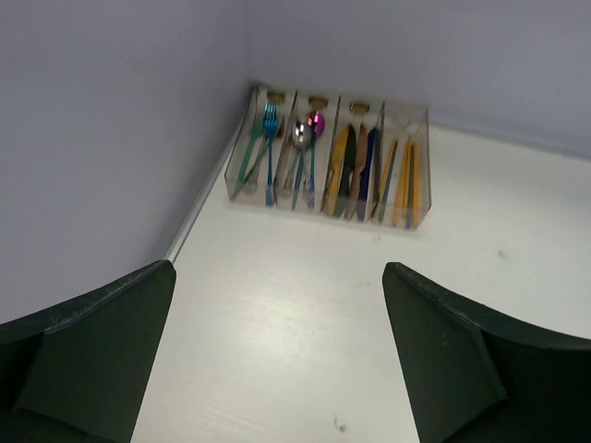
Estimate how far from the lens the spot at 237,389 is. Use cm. 44.9 centimeters
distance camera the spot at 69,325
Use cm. 8.1 centimeters
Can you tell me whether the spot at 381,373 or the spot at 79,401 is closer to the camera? the spot at 79,401
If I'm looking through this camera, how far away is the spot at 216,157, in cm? 65.8 centimeters
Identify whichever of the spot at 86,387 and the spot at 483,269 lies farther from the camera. the spot at 483,269
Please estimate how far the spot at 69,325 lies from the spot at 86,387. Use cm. 1.8 centimeters
